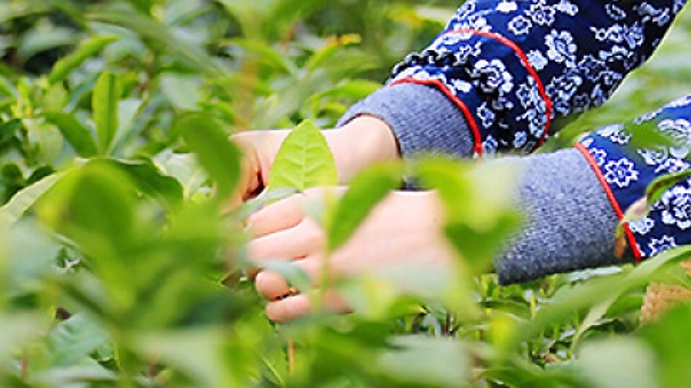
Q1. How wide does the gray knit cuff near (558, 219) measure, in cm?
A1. 9.1 cm

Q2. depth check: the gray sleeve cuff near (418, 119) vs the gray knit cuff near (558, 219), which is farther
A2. the gray sleeve cuff

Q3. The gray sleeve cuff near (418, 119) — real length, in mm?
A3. 98 mm

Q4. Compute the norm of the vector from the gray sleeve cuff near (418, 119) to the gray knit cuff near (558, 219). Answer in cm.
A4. 27.6 cm

